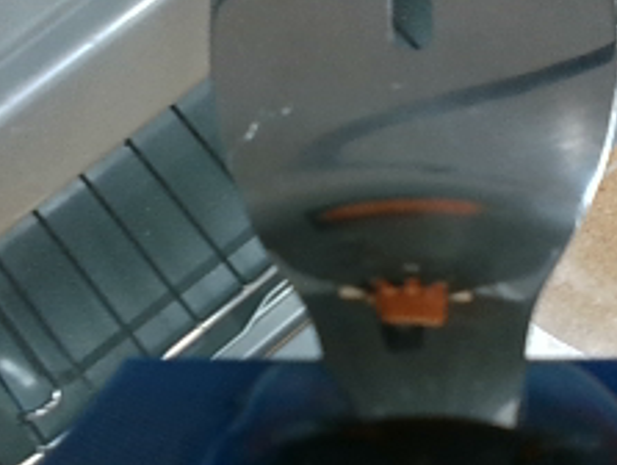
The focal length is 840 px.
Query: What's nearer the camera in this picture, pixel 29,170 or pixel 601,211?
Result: Pixel 29,170 is closer to the camera.
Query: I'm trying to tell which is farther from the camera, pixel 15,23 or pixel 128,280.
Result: Pixel 128,280 is more distant.
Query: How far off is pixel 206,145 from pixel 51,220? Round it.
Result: It comes to 0.05m.
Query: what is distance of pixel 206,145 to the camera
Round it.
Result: Maybe 0.27m.
